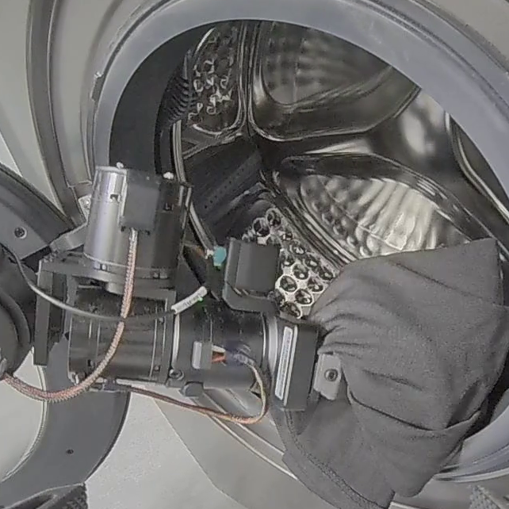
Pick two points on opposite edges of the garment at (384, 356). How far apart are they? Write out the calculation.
Physical size ≈ 11.4 cm
Opposite edges: (311, 311), (477, 413)
Apparent size = √((477 - 311)² + (413 - 311)²) = 195 px
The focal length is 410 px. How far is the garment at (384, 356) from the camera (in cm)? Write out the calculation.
Distance = focal length · physical size / apparent size = 410 · 11.4 / 195 = 24.0 cm
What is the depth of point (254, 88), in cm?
53.0
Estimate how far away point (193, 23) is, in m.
0.16
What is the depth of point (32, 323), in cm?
20.9
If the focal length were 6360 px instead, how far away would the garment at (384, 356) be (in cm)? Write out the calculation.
Distance = focal length · physical size / apparent size = 6360 · 11.4 / 195 = 371.8 cm
